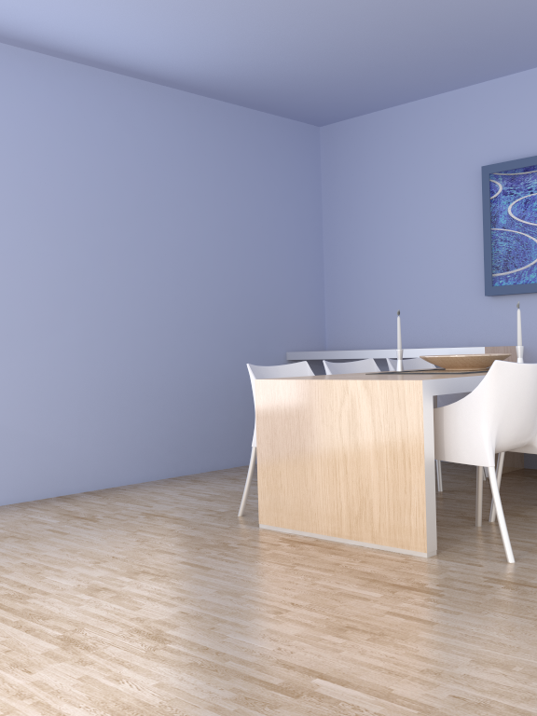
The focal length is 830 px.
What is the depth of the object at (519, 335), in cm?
412.8
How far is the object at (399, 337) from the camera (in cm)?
463.2
